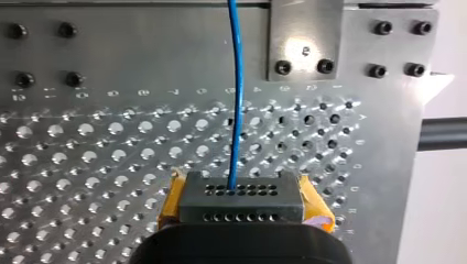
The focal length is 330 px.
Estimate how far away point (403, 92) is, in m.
0.25
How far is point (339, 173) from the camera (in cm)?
26.6
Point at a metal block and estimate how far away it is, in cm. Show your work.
Pixel: (305, 20)
Endpoints: (270, 38), (340, 42)
Size in pixels = √((340 - 270)² + (42 - 38)²) = 70 px
True size ≈ 4.9 cm
Distance = focal length · true size / size in pixels = 330 · 4.9 / 70 = 23.1 cm
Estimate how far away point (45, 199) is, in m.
0.24
